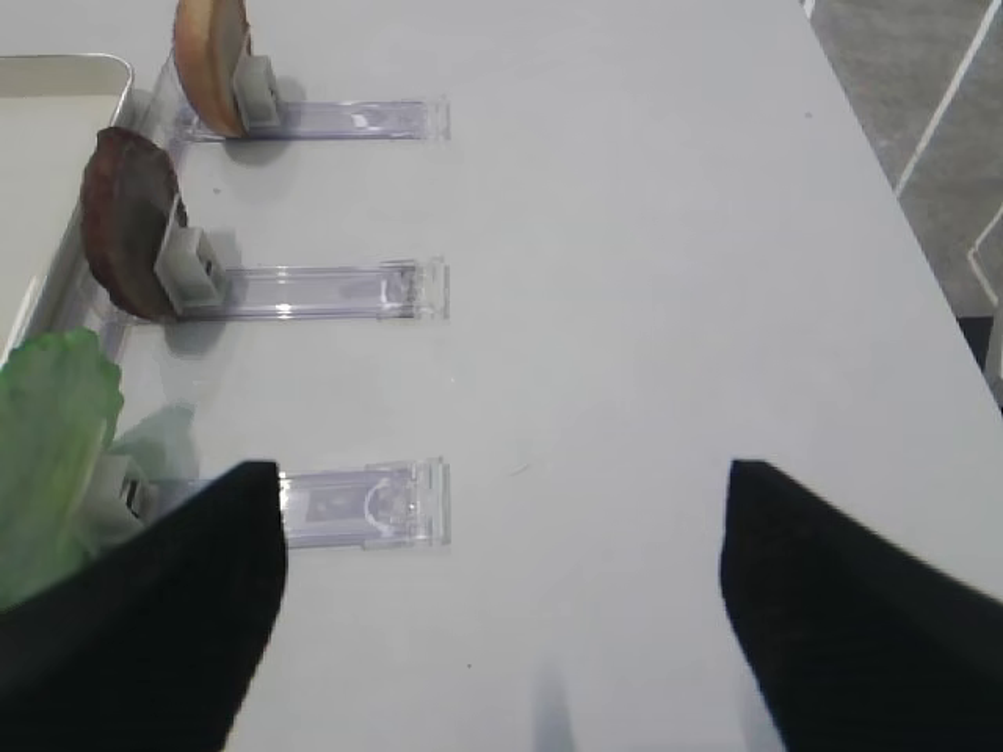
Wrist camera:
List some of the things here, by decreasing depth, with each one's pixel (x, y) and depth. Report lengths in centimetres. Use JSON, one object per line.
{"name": "white tray", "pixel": [52, 108], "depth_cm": 50.9}
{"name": "clear plastic holder", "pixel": [170, 121], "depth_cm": 50.3}
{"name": "clear plastic holder", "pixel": [193, 279], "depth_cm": 38.7}
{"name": "brown toy patty", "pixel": [129, 184], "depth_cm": 34.9}
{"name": "clear plastic holder", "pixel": [406, 503], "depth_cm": 34.3}
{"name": "green toy lettuce", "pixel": [61, 401], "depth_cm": 28.8}

